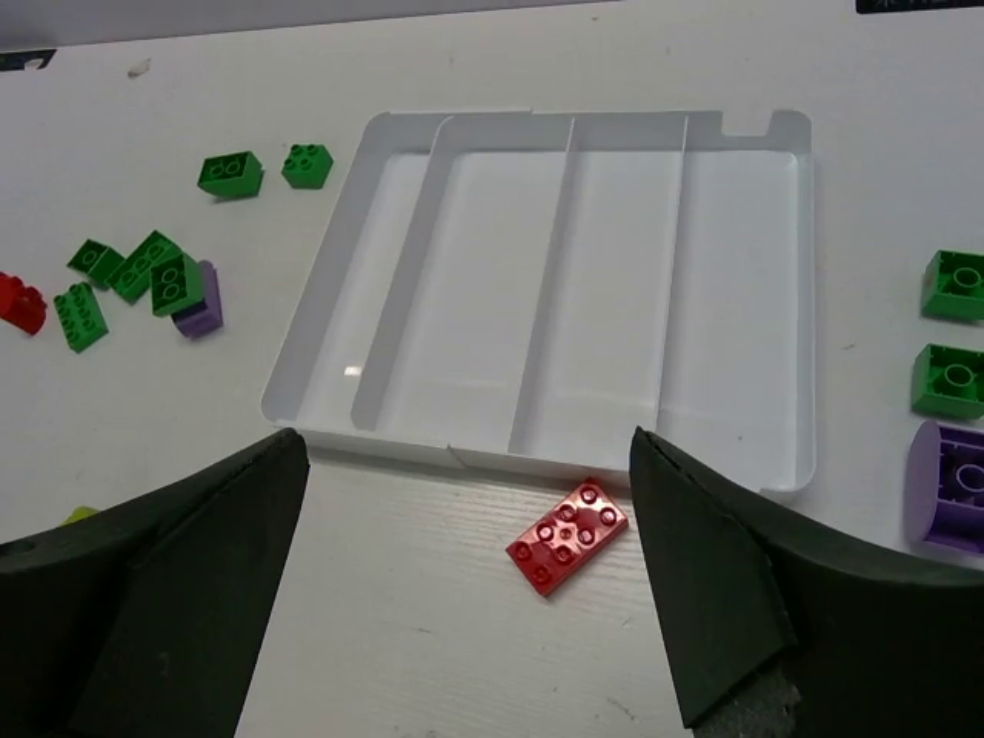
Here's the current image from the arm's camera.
To pan the camera from the red lego located at (586, 521) toward the purple lego located at (944, 472), which way should it turn, left or right?
[1] left
[2] right
[2] right
To tap the purple lego located at (944, 472) on the edge nearest to the gripper, which edge should the gripper aim for, left or right as seen by the camera?
[1] left
[2] right
[1] left
